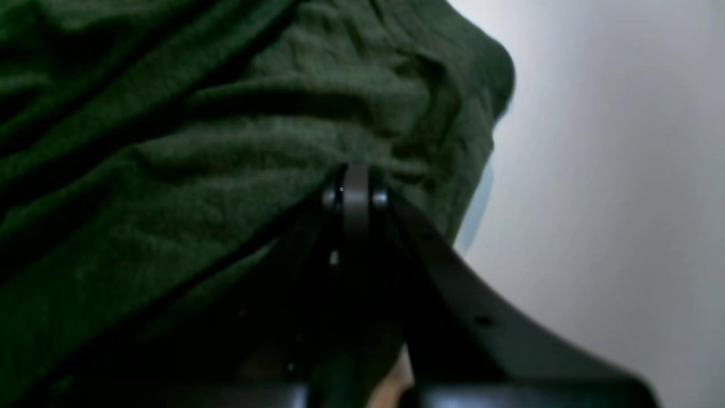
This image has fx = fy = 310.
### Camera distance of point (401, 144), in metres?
0.124

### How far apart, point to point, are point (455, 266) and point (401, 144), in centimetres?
6.6

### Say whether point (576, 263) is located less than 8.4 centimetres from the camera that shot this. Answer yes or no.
no

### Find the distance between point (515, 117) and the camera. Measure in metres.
0.137

